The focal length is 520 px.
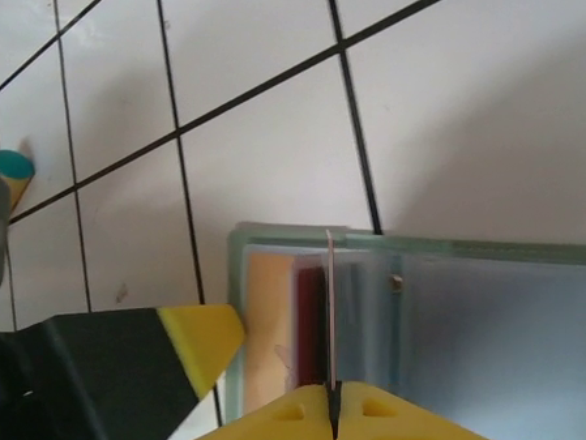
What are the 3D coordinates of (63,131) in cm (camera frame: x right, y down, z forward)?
(-14.2, -5.5, 32.9)

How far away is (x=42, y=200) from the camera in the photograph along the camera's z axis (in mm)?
345

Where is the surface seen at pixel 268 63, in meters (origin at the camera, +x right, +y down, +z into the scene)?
(-0.010, -0.066, 0.219)

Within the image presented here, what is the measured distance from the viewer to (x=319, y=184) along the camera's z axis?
201 millimetres

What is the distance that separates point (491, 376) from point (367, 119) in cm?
9.7

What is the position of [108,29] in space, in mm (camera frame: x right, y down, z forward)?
(-104, -108, 298)

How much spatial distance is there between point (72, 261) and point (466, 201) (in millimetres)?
248

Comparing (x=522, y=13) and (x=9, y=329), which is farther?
(x=9, y=329)

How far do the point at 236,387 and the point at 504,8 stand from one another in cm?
17.7

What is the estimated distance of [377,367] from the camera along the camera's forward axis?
175mm

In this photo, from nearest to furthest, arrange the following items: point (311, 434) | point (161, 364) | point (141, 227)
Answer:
1. point (311, 434)
2. point (161, 364)
3. point (141, 227)

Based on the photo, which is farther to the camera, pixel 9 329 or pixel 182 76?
pixel 9 329

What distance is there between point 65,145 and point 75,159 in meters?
0.015

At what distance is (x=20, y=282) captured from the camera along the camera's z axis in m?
0.364

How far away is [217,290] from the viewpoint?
0.237 meters

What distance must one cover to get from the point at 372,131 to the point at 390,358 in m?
0.080

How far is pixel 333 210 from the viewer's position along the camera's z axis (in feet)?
0.644

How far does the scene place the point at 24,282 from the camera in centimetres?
36.0

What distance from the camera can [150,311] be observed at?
0.590ft

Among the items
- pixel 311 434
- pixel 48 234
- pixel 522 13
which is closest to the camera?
pixel 311 434

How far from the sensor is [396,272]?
0.175 meters

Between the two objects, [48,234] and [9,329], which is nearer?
[48,234]

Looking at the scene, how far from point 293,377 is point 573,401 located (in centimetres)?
9.6
